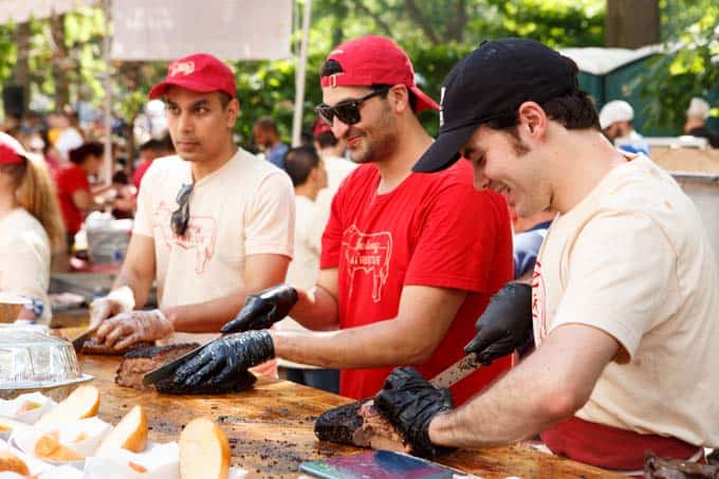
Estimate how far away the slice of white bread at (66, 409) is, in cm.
266.4
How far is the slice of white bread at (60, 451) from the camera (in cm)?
231.1
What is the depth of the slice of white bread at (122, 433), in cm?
236.5
